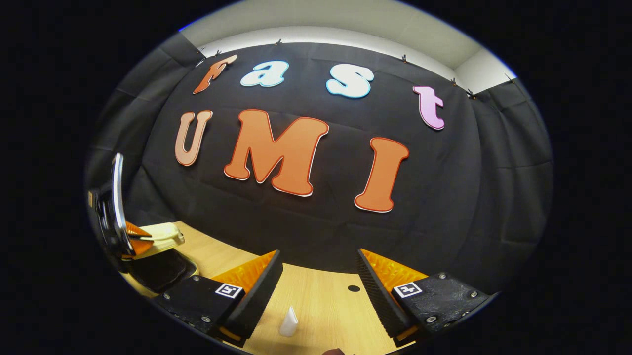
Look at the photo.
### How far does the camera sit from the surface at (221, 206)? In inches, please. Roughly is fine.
Approx. 23 in.

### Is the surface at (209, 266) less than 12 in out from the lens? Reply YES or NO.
NO.

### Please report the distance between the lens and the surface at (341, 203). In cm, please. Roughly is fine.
Approx. 56 cm.

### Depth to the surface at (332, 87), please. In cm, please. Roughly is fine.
Approx. 55 cm.

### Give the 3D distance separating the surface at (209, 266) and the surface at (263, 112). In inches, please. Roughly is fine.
Approx. 28 in.

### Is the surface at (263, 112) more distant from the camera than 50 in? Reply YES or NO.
NO.

